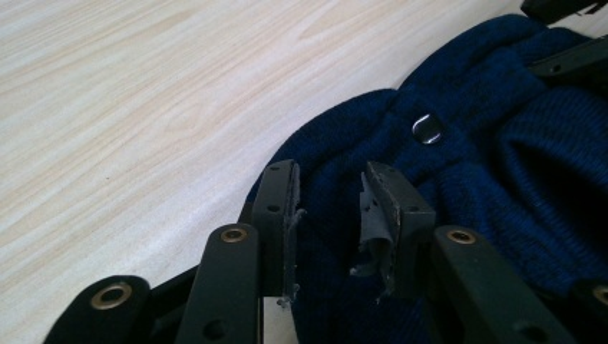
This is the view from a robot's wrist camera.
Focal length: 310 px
Depth check: is the spot at pixel column 472, row 19 in front of the spot at pixel column 326, row 182 from the camera's point of view? Answer yes or no. Answer: no
Which has more distance from the camera: the spot at pixel column 145, row 230 or the spot at pixel column 68, row 105? Answer: spot at pixel column 68, row 105
The metal snap at column 429, row 129 is it farther from camera than the spot at pixel column 323, row 62? Answer yes or no. Answer: no
Looking at this photo, what's the depth of the spot at pixel column 268, row 126, in centimeters? Answer: 15
Say the depth of the spot at pixel column 121, row 63. [centimeters] Answer: 17
Tell me how far it is between the metal snap at column 429, row 129 and the spot at pixel column 326, row 182. [centimeters] Answer: 4
how far the spot at pixel column 323, row 62 from the spot at pixel column 145, row 230
[centimeters] Answer: 12
Q: distance between the spot at pixel column 268, row 126 and the spot at pixel column 68, row 105, in centimeters? Answer: 10
